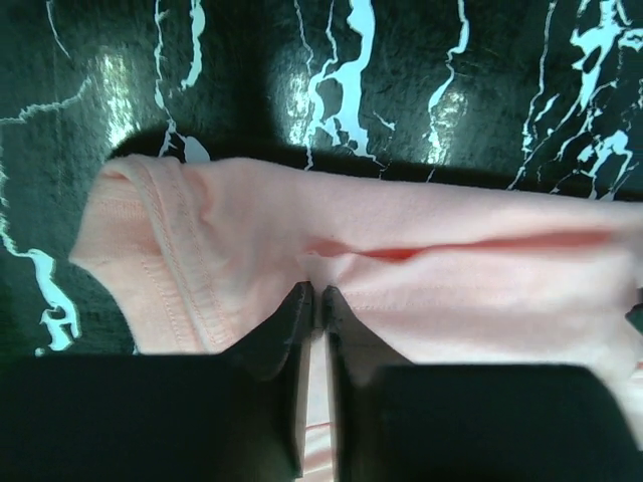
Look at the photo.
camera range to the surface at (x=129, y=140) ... 13 centimeters
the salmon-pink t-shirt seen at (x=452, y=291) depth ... 17 centimeters
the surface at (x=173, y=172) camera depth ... 12 centimeters
